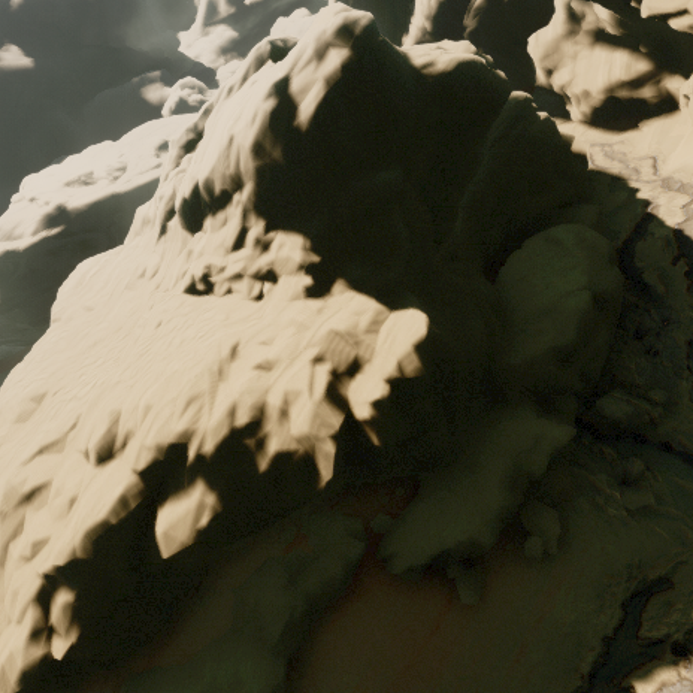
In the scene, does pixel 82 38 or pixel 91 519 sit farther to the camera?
pixel 82 38

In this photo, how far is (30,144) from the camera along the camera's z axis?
64.5 meters

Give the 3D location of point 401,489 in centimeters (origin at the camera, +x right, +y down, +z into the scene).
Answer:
(134, 357, 1239)

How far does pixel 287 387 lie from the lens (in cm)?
1071

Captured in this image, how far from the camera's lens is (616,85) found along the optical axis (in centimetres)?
2335

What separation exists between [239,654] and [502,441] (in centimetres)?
809

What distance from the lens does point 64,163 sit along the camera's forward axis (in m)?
56.3

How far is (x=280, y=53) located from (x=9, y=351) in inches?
2483

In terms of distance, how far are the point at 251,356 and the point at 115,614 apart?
736 centimetres

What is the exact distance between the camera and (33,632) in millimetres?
11725

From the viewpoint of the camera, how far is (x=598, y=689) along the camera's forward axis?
9236 millimetres

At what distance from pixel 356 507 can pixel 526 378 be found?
564cm

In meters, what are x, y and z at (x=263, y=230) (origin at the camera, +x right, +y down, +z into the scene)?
(-2.35, -3.26, 13.11)

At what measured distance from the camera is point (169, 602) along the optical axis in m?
12.8

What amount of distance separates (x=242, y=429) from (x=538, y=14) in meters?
31.0

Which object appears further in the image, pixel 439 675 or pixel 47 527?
pixel 47 527

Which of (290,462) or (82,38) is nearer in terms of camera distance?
(290,462)

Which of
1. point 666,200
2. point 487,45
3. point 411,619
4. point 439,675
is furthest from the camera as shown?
point 487,45

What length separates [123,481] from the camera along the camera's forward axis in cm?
1159

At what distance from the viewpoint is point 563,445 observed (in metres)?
11.8

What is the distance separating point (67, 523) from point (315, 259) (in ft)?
30.5

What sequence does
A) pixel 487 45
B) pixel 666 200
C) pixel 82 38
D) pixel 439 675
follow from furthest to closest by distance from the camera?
pixel 82 38
pixel 487 45
pixel 666 200
pixel 439 675

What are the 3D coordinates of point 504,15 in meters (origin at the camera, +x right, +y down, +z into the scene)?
(9.43, -20.00, 28.31)
